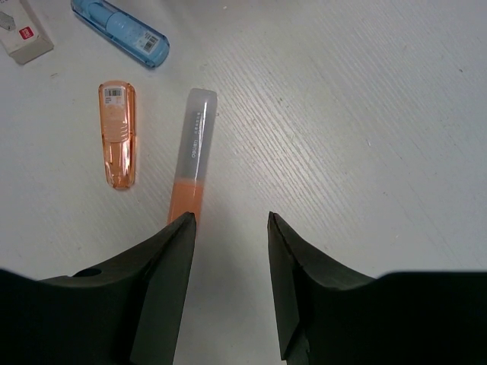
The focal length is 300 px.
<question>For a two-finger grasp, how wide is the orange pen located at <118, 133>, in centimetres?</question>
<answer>2.5 cm</answer>
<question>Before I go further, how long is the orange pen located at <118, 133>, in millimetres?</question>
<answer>85 mm</answer>
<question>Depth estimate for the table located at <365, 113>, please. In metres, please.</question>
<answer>0.252 m</answer>
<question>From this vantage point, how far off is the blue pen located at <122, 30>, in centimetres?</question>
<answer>23.3 cm</answer>
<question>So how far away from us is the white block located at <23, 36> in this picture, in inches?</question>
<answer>9.0 in</answer>
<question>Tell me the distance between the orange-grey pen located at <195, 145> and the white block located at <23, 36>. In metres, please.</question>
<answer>0.158 m</answer>
